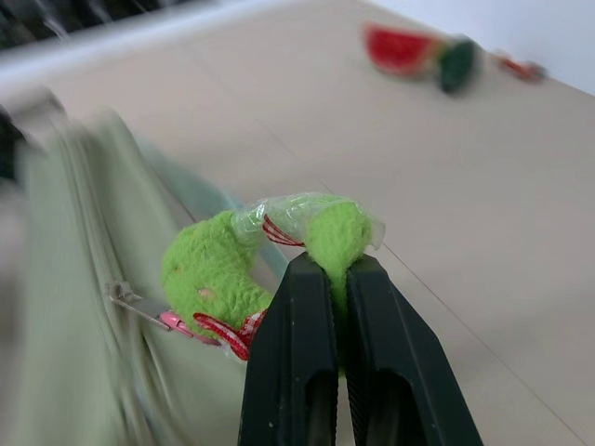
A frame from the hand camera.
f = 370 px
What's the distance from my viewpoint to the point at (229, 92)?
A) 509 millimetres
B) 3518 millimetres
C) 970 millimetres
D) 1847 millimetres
A

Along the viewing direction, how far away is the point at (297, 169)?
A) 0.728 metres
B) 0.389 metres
B

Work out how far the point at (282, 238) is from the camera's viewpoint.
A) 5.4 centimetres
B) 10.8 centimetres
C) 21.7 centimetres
B

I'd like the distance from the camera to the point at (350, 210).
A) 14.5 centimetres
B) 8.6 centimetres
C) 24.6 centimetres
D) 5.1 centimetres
B

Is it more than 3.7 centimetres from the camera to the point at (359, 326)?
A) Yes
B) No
A

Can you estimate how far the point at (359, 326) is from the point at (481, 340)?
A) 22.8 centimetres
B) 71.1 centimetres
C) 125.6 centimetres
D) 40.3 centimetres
A

